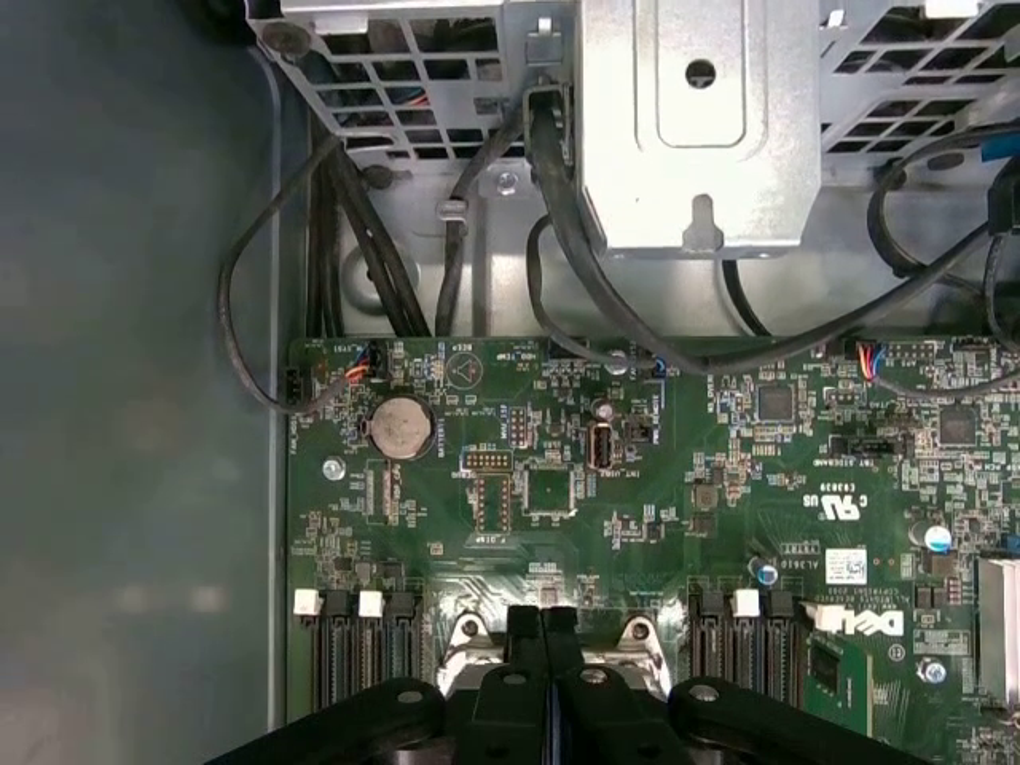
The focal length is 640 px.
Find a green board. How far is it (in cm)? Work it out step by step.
Pixel: (791, 466)
Endpoints: (288, 533), (976, 558)
Size in the image = √((976 − 288)² + (558 − 533)²) = 688 px
True size ≈ 22.5 cm
Depth = focal length × true size / size in the image = 640 × 22.5 / 688 = 20.9 cm
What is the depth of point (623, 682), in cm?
11.1
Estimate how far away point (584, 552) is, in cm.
20.8
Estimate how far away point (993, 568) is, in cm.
19.3
